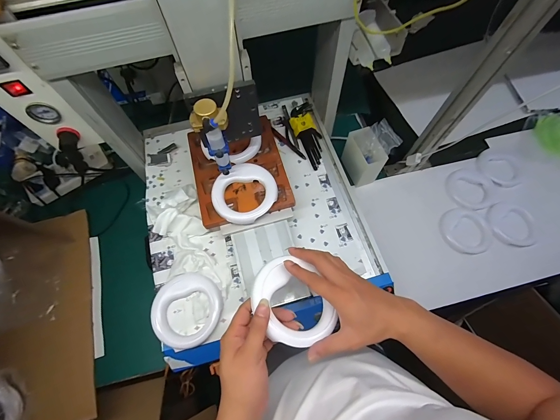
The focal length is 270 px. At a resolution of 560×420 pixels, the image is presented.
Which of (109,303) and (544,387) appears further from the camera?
(109,303)

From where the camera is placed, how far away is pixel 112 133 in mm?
534

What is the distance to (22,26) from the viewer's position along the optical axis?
34.0cm

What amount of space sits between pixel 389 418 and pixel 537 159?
968 millimetres

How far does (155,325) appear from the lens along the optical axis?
1.639 ft

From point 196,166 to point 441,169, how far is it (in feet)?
2.41

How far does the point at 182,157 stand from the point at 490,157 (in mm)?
929

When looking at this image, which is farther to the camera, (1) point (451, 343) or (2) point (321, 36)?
(2) point (321, 36)

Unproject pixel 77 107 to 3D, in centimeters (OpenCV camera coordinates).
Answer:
(-35.8, -18.0, 47.0)

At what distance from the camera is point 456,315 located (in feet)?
3.33

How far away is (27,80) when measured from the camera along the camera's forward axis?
40.7 centimetres

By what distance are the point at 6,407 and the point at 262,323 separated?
63.8 centimetres

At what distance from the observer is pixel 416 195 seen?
79.0 cm

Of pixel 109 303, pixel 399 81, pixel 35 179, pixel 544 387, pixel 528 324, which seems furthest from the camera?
pixel 528 324

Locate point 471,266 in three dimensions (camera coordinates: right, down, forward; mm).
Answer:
(512, 152, 715)

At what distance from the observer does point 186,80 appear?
1.256 ft

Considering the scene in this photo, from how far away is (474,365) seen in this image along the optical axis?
1.106 ft

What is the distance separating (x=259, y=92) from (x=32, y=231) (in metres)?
0.73

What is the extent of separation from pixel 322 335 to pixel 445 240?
1.821ft

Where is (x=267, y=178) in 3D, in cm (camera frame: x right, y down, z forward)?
(-2.7, -6.7, 55.4)

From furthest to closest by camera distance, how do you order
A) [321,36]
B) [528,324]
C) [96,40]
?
[528,324], [321,36], [96,40]

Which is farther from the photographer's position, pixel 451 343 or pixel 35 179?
pixel 35 179

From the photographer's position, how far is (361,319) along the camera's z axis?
0.34m
